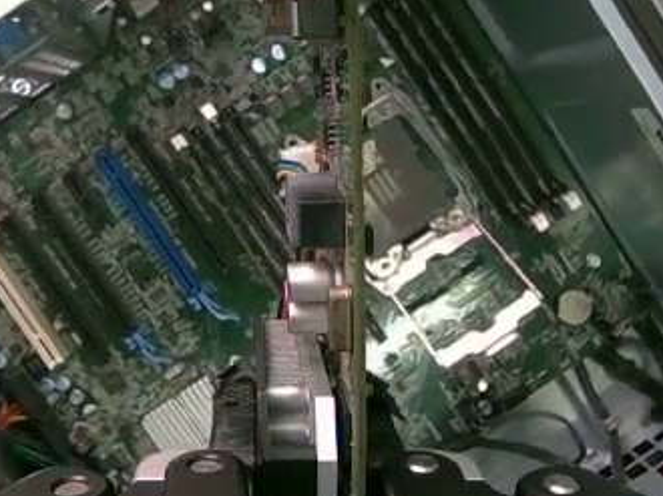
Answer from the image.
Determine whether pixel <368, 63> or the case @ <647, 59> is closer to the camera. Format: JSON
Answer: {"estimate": "case @ <647, 59>"}
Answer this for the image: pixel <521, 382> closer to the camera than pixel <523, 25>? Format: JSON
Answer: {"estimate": false}
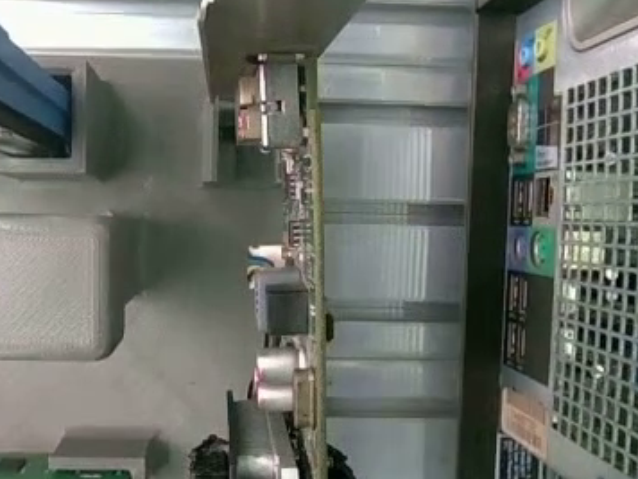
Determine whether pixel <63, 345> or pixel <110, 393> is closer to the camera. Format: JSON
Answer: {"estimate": "pixel <63, 345>"}
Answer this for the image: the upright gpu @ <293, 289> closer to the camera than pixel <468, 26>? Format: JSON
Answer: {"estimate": true}
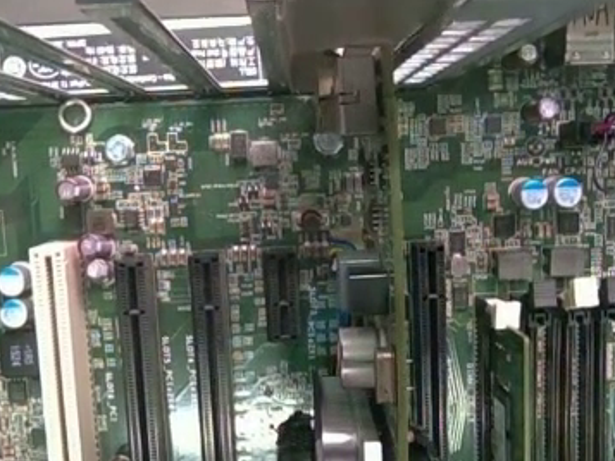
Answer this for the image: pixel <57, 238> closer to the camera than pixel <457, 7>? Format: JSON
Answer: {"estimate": false}
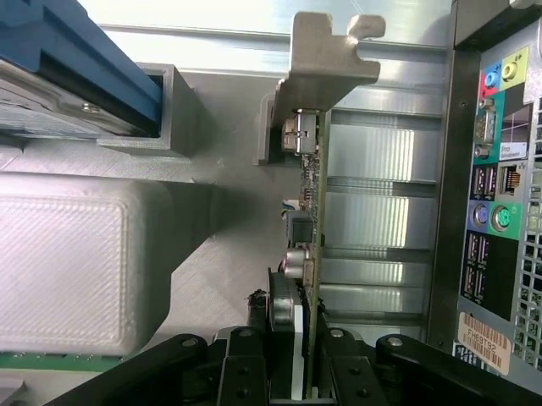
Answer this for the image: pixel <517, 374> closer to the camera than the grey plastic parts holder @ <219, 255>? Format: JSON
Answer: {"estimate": true}
